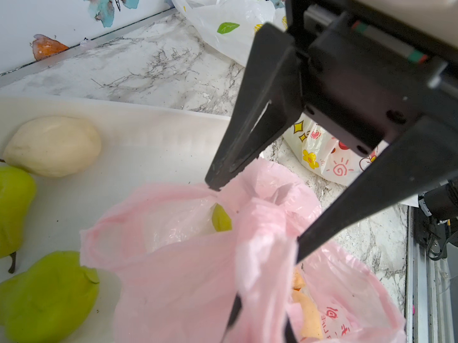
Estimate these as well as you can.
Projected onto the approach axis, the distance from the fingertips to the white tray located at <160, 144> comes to 25.2 centimetres.
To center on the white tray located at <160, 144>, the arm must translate left.
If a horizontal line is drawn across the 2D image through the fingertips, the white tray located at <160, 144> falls above it.
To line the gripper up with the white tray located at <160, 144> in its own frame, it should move 14.9 centimetres to the left and 5.0 centimetres down.
